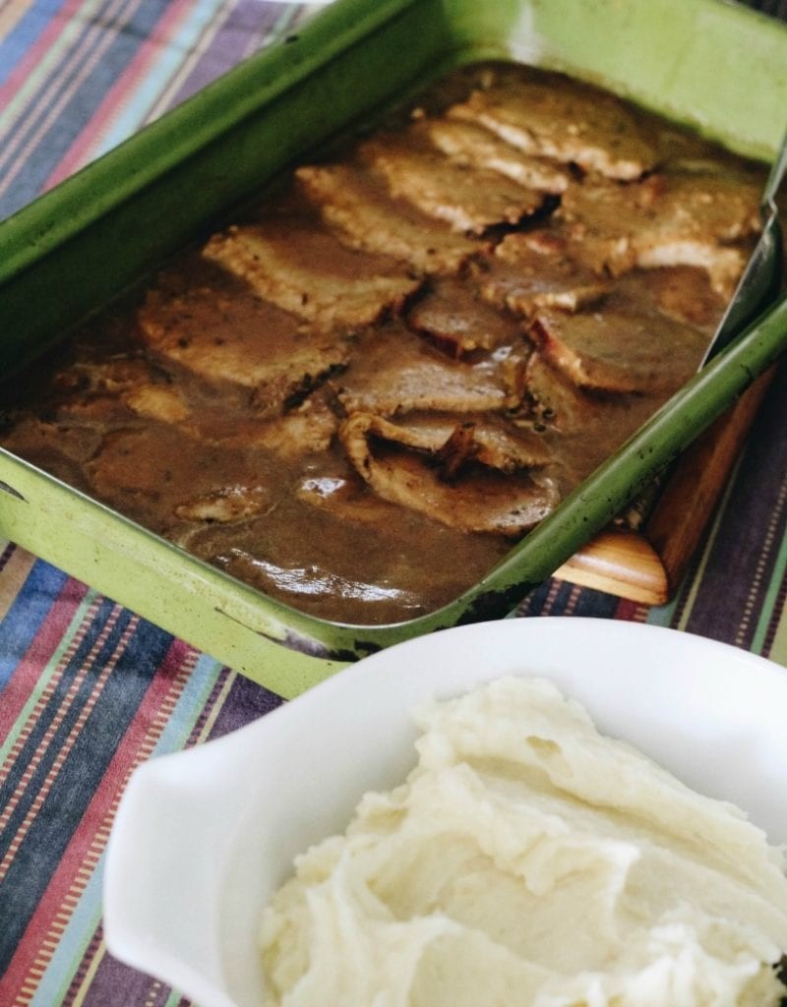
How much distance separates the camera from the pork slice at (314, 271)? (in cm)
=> approximately 83.7 cm
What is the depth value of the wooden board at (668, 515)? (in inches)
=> approximately 29.1 in
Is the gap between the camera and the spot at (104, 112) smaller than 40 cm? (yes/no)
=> no
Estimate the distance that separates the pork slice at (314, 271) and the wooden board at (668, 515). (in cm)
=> approximately 20.2 cm
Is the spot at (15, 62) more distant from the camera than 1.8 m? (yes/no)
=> no
